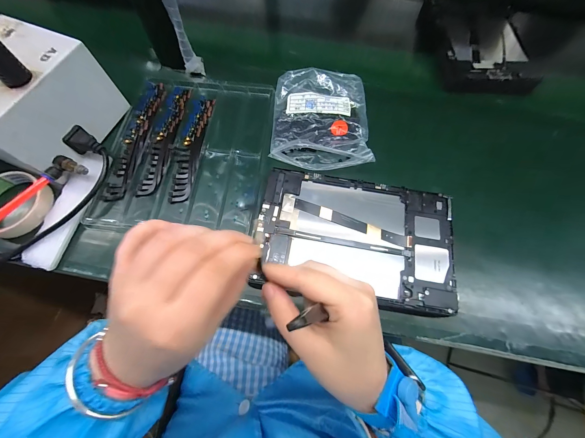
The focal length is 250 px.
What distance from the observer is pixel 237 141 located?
37.0 cm

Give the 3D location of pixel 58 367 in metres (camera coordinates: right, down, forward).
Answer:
(-0.160, 0.102, 0.168)

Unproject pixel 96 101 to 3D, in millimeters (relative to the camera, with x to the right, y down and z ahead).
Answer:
(-271, -162, 339)

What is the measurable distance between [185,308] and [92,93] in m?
0.366

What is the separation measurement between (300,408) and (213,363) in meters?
0.159

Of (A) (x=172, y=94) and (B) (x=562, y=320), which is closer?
(B) (x=562, y=320)

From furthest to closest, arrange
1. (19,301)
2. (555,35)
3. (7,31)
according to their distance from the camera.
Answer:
(555,35) → (19,301) → (7,31)

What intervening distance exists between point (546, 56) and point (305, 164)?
1.762 meters

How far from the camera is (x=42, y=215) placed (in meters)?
0.318

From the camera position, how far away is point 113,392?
0.506 feet

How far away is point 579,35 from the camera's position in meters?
1.148

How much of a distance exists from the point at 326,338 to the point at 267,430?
252mm

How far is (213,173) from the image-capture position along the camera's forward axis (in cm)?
34.8

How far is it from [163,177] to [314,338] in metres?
0.299

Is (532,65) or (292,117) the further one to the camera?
(532,65)

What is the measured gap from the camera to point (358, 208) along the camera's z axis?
314 millimetres

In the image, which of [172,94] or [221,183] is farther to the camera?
[172,94]

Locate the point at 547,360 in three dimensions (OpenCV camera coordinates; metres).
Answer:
(0.294, 0.164, 0.284)

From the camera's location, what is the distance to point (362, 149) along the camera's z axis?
347mm

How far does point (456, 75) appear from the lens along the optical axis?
1.398ft

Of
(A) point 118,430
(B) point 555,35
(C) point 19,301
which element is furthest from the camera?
(B) point 555,35

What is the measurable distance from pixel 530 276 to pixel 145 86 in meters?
0.629

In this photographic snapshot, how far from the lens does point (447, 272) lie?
28.8cm
